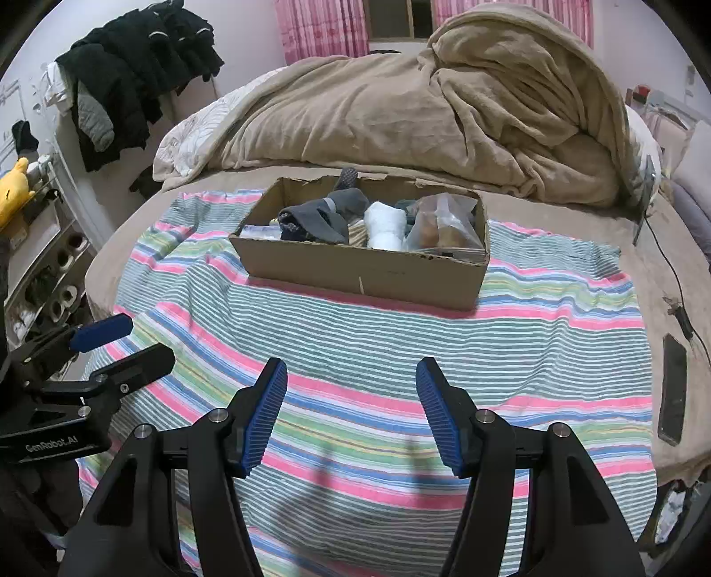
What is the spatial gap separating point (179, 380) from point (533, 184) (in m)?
0.60

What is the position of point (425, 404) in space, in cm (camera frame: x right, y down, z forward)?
(3.0, 4.7, 10.3)

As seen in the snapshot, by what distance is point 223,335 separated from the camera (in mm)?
262

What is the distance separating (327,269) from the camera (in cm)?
25.9

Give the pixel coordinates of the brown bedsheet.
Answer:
[637, 270]

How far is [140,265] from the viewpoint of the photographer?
35.1cm

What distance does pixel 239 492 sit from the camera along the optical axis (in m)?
0.17

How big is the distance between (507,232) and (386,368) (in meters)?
0.25

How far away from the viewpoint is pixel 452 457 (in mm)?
68

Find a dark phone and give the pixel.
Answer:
[673, 394]

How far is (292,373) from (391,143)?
0.43 meters

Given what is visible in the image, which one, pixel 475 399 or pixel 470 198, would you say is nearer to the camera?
pixel 475 399

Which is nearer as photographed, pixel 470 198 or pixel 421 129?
pixel 470 198

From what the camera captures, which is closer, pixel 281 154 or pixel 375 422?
pixel 375 422

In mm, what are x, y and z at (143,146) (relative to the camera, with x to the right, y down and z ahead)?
(-1111, -775, 993)

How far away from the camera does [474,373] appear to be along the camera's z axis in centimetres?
20.7

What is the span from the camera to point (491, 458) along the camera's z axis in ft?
0.18

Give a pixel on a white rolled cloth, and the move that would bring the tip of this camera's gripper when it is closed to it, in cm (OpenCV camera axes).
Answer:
(385, 224), offset (3.2, -10.1, 13.1)

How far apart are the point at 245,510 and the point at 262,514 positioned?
1.7 centimetres

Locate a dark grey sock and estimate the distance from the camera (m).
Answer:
(329, 215), 0.248 m

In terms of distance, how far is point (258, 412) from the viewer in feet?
0.27
